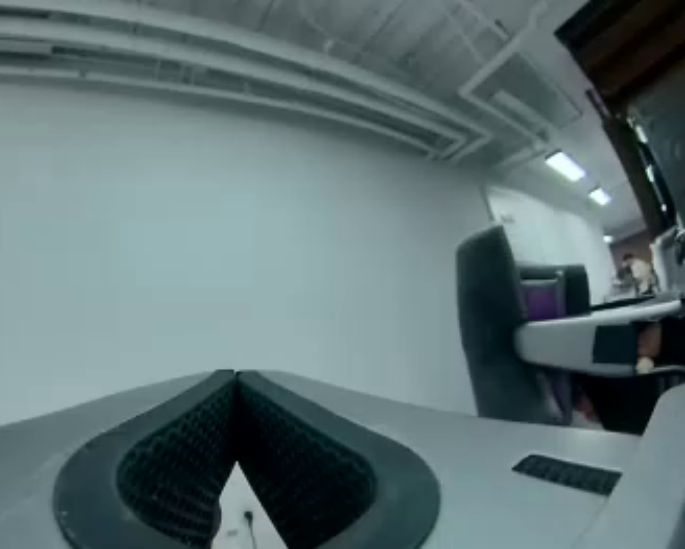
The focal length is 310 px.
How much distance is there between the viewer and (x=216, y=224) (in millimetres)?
1388

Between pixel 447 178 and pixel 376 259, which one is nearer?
pixel 376 259

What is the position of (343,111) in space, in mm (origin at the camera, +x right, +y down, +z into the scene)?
(56, -1033, 1908)

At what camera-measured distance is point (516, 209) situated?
344.2 cm

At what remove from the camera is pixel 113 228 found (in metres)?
1.077

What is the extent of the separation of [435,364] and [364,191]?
1.187m

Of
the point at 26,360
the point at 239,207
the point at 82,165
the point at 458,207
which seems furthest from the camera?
the point at 458,207

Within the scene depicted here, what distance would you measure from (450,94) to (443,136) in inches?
13.08

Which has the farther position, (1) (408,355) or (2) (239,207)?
(1) (408,355)

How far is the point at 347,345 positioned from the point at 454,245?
1.308 m

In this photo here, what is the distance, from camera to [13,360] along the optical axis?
2.451 feet

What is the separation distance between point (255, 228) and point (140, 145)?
722mm

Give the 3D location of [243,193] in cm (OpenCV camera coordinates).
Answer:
(-48.9, -41.3, 151.1)

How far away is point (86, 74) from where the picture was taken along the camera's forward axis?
0.967m

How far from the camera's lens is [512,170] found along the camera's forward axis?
341.0cm

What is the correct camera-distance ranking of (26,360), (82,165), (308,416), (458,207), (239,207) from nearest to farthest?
(308,416) → (26,360) → (82,165) → (239,207) → (458,207)

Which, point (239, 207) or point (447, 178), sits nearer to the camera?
point (239, 207)

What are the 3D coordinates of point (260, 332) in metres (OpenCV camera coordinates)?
(-0.362, 0.275, 1.419)

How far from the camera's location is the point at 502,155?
3187 mm

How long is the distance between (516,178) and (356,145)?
2.419 m

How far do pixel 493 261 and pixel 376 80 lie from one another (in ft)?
5.969

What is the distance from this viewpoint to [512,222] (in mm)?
3297

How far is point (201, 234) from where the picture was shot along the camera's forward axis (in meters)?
1.332
